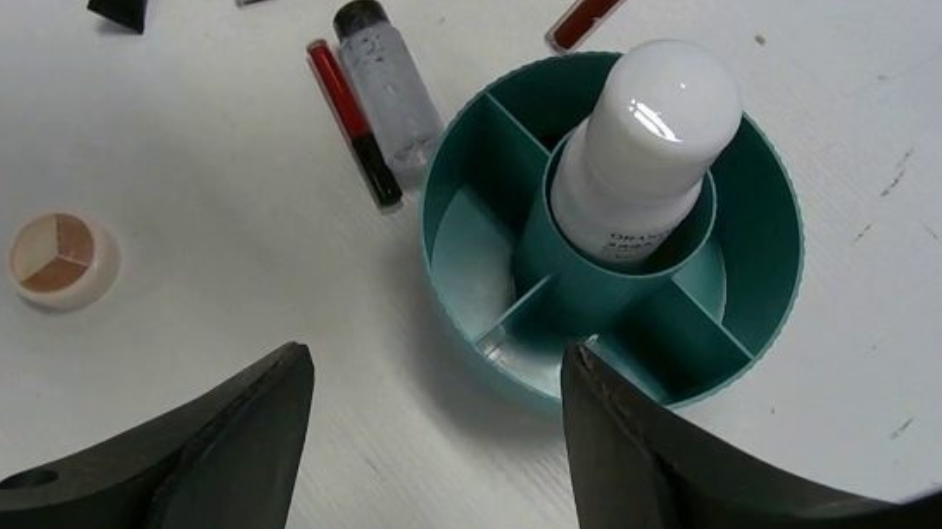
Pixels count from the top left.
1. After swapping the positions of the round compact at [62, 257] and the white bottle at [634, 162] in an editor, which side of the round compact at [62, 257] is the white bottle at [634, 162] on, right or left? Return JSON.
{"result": "left"}
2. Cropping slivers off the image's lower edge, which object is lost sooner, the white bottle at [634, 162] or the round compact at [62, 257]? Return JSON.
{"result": "the round compact"}
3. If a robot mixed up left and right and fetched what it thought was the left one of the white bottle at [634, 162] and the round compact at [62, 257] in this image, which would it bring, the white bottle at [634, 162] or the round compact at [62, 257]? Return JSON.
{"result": "the white bottle"}
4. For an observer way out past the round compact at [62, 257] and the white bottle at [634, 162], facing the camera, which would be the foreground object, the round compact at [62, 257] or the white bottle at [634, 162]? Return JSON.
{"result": "the round compact"}
